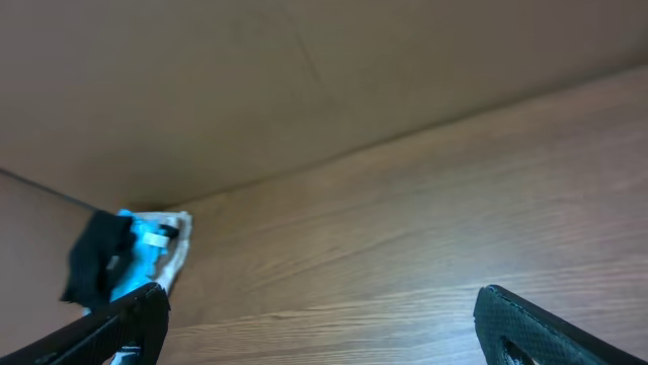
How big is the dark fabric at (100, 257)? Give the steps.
True span ≈ 22.5 cm
Endpoints: (84, 306), (114, 216)
Span in the image = √((114 - 84)² + (306 - 216)²) = 95 px
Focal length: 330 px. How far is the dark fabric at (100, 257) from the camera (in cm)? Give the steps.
Depth = focal length × true span / span in the image = 330 × 22.5 / 95 = 78.2 cm
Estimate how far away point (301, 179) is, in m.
0.874
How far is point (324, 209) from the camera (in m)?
0.789
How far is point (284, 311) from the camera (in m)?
0.678
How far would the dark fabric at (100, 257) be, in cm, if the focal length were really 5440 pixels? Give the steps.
Depth = focal length × true span / span in the image = 5440 × 22.5 / 95 = 1288.4 cm
